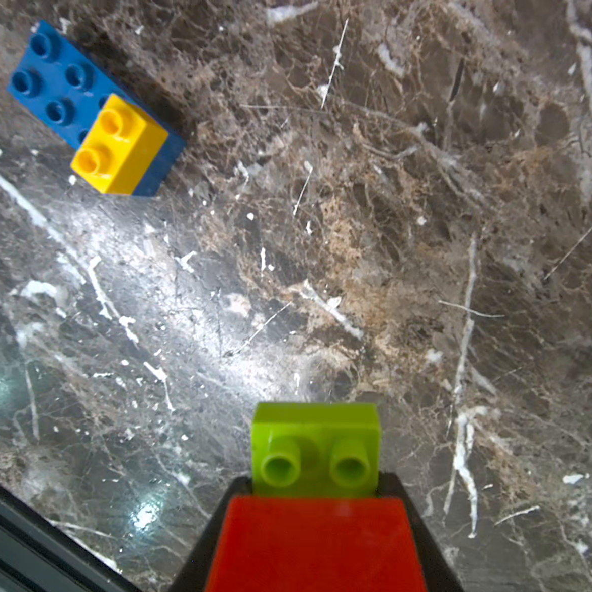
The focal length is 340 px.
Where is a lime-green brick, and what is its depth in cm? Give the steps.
Pixel: (316, 449)
Opposite edges: (251, 450), (379, 450)
Size in the image = 379 - 251 = 128 px
Actual size ~ 3.1 cm
Distance from the camera = focal length * actual size / size in the image = 340 * 3.1 / 128 = 8.2 cm
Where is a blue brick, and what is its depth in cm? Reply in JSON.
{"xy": [57, 88], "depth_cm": 14.3}
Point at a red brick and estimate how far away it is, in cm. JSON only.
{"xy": [316, 548], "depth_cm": 6.0}
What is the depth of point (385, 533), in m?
0.063
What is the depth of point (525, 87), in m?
0.156
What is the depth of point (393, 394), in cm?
19.2
